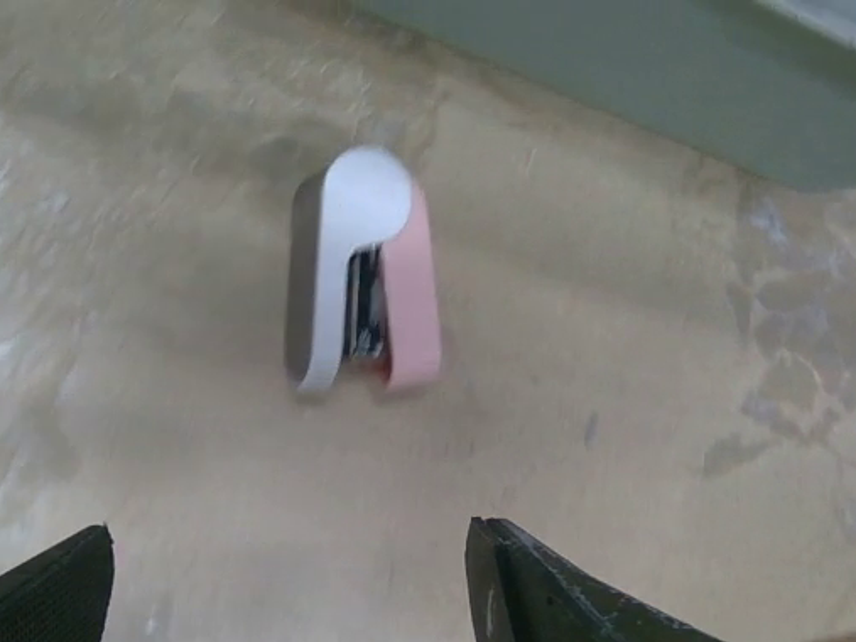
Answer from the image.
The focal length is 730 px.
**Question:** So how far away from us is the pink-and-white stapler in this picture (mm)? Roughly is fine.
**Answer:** I'd say 200 millimetres.

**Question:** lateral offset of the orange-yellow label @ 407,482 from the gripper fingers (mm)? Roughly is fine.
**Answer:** No orange-yellow label in view, so I can't say.

